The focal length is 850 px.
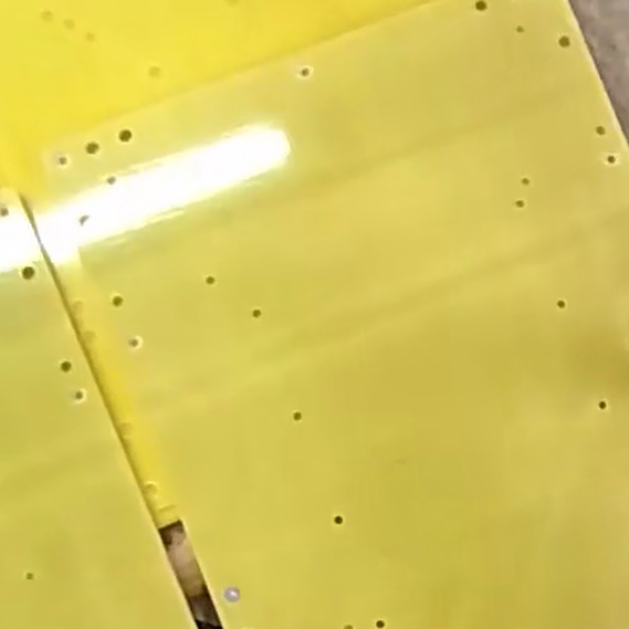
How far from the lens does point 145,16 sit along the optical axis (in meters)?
0.338

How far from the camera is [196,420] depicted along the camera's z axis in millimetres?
306

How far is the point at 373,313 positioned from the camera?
0.307m

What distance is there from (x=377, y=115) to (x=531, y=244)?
72mm

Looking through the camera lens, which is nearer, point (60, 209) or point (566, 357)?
point (566, 357)

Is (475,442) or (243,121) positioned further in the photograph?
(243,121)

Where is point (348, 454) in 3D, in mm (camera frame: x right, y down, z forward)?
(12, 49, 299)

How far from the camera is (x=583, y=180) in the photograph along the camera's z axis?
0.305 m

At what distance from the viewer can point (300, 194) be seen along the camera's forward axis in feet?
1.045

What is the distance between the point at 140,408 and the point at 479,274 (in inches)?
5.02

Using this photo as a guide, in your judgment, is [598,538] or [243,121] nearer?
[598,538]

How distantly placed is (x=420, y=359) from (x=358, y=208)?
0.059m

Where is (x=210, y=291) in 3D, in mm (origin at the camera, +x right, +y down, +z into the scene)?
(-35, -7, 313)

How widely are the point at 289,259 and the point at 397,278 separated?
0.039m

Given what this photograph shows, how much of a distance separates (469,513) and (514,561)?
23mm

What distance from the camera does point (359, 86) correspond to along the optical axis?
32.2 centimetres

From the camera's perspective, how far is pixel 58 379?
12.22 inches

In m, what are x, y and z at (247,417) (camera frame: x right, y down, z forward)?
(-0.023, 0.036, 0.304)

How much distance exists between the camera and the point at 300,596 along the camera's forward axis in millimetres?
289

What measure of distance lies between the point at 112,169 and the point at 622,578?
23.0 cm

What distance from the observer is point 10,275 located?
318mm
